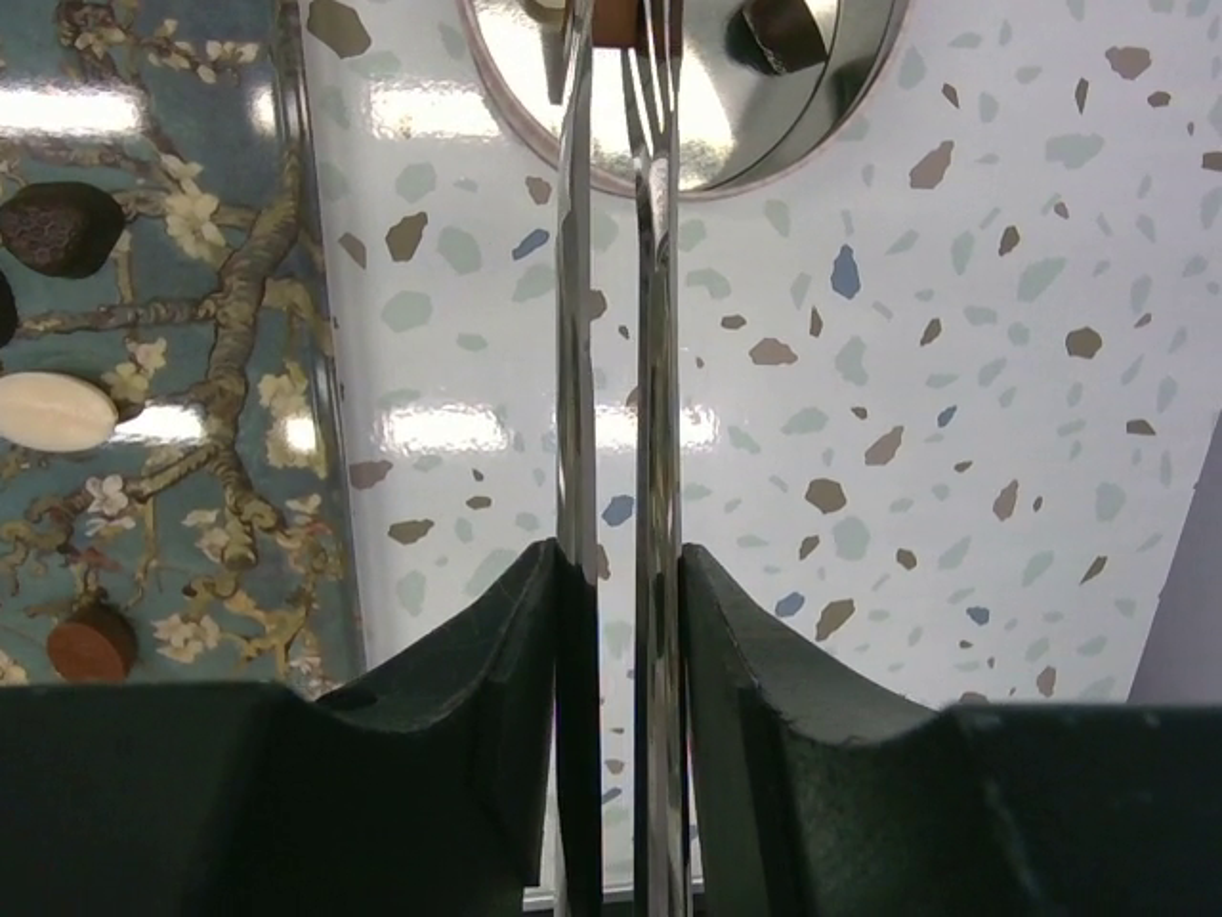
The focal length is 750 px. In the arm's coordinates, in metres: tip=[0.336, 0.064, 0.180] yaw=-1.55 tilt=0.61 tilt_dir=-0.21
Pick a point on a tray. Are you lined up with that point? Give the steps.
Tray: pixel (205, 520)
Where the gripper would land if lowered straight down: (558, 397)
Offset right in the image ≈ -0.142 m
Offset up in the image ≈ -0.044 m
Image right, in the arm's axes = (cos(yaw), sin(yaw)) = (cos(-1.55), sin(-1.55)) = (0.021, -1.000)
Image up, in the arm's axes = (-sin(yaw), cos(yaw)) = (1.000, 0.021)
Move = offset right · image right + offset up · image up = -0.142 · (0.021, -1.000) + (-0.044) · (1.000, 0.021) = (-0.047, 0.141) m
Goal = tip + move = (0.336, 0.064) + (-0.047, 0.141) = (0.289, 0.205) m
Length of the move = √((-0.047)² + 0.141²) = 0.149 m
Lined up (within 0.02 m)? 0.149 ≥ 0.02, so no
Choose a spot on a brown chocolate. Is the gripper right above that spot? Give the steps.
Brown chocolate: pixel (62, 228)
Where the gripper would land if lowered straight down: (558, 397)
Offset right in the image ≈ -0.160 m
Offset up in the image ≈ 0.066 m
Image right, in the arm's axes = (cos(yaw), sin(yaw)) = (cos(-1.55), sin(-1.55)) = (0.021, -1.000)
Image up, in the arm's axes = (-sin(yaw), cos(yaw)) = (1.000, 0.021)
Move = offset right · image right + offset up · image up = -0.160 · (0.021, -1.000) + 0.066 · (1.000, 0.021) = (0.063, 0.161) m
Goal = tip + move = (0.336, 0.064) + (0.063, 0.161) = (0.399, 0.225) m
Length of the move = √(0.063² + 0.161²) = 0.173 m
Lined up (within 0.02 m)? 0.173 ≥ 0.02, so no
